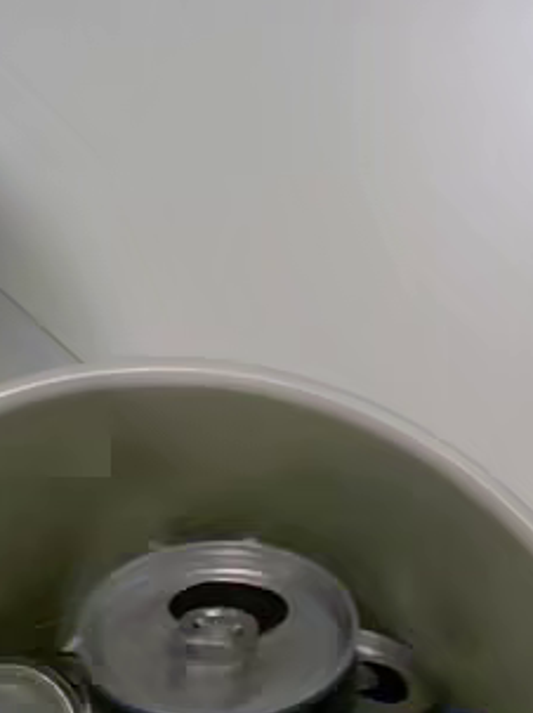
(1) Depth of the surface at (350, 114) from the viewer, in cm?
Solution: 48.1 centimetres
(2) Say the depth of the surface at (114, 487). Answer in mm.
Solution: 246 millimetres
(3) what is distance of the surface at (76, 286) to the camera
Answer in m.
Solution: 0.448 metres
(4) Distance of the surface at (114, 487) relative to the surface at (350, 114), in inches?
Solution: 11.5 inches
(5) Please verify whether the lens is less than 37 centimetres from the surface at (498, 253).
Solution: No
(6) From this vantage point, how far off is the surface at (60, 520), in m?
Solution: 0.256 metres
